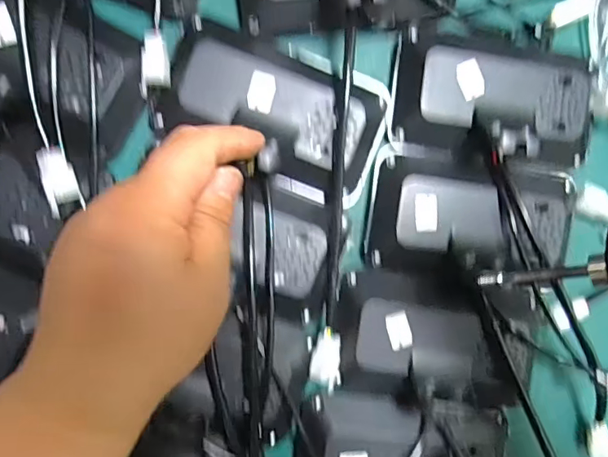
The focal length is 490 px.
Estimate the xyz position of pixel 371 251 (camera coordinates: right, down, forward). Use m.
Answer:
(0.051, 0.018, 0.373)

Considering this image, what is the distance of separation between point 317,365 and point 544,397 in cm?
19.9

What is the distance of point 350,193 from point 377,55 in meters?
0.11

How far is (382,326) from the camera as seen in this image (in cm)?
35.7

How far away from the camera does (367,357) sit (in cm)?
35.5

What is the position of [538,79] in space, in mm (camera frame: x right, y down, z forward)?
(174, -110, 367)

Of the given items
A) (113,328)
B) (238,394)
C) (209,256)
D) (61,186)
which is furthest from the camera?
(238,394)

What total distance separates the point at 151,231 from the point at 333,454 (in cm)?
24.9

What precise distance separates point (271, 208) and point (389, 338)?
126 millimetres

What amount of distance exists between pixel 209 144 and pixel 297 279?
163 mm

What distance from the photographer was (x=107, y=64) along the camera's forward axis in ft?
1.09

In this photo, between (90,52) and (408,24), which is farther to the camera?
(408,24)

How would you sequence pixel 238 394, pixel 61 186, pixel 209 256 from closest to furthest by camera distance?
pixel 209 256
pixel 61 186
pixel 238 394

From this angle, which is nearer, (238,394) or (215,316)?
(215,316)

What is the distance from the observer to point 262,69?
0.34m

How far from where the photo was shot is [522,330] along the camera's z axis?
372mm

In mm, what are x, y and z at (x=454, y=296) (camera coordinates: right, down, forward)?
(112, 51, 367)

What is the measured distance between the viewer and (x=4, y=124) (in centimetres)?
32.2

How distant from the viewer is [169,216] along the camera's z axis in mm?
191

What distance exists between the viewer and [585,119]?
1.229 feet

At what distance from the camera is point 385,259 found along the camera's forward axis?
1.210 ft

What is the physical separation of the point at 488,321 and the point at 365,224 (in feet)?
0.38
